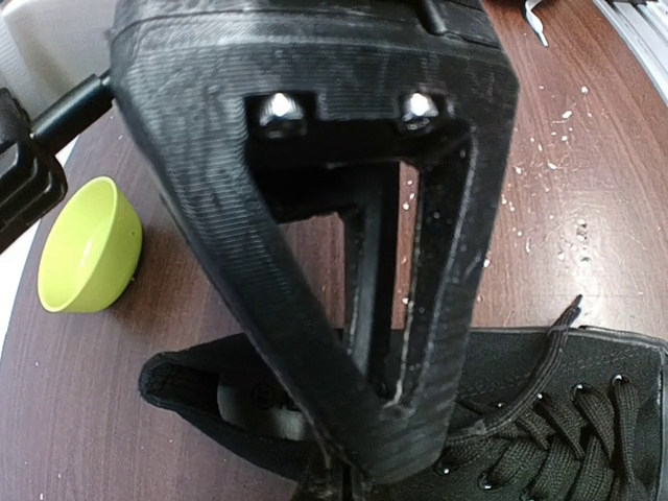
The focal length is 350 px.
1. Please indicate whether the gripper jaws are to the right or left of the black shoe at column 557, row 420 in the image.
left
2. From the black shoe at column 557, row 420, in which camera directions and by how much does the green bowl at column 87, row 227 lie? Left/right, up/down, forward/back please.
left by 302 millimetres, up by 84 millimetres, forward by 163 millimetres
